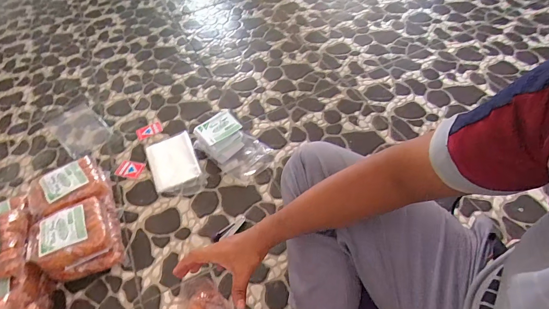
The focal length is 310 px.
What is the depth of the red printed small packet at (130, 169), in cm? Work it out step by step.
Edges: (114, 174), (145, 164)
Real span ≈ 9.8 cm
Span in the image = sqrt((145 - 114)^2 + (174 - 164)^2) = 33 px
Depth = focal length * real span / span in the image = 310 * 9.8 / 33 = 92.1 cm
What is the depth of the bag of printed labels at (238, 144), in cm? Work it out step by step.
Edges: (204, 121), (260, 172)
Real span ≈ 22.3 cm
Span in the image = sqrt((260 - 204)^2 + (172 - 121)^2) = 76 px
Depth = focal length * real span / span in the image = 310 * 22.3 / 76 = 91.0 cm
